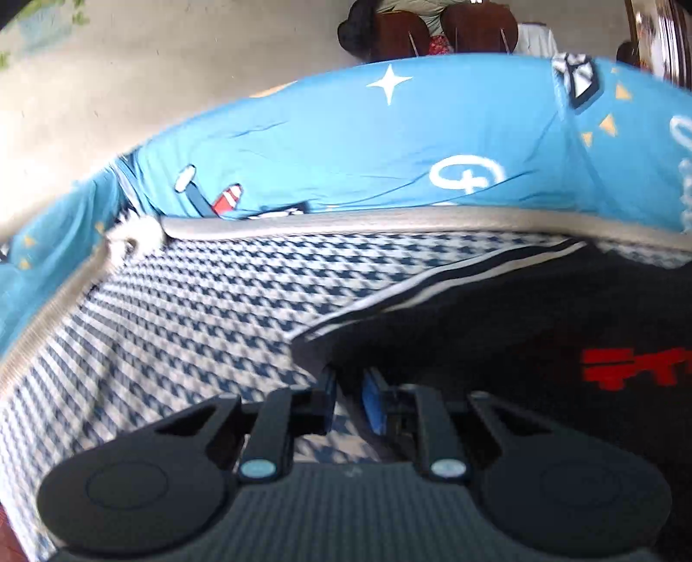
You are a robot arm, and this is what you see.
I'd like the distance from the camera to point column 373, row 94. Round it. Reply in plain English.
It's about 30 cm away.
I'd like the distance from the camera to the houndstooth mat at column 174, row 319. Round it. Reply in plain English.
It's about 30 cm away.
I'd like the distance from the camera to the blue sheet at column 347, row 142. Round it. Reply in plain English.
It's about 33 cm away.
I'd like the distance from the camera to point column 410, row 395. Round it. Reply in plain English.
It's about 10 cm away.
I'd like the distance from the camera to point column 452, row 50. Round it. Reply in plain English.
It's about 114 cm away.
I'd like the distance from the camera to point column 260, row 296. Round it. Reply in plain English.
It's about 29 cm away.
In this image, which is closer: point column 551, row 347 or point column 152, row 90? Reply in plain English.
Looks like point column 551, row 347.
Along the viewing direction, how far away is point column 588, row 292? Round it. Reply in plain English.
It's 19 cm away.
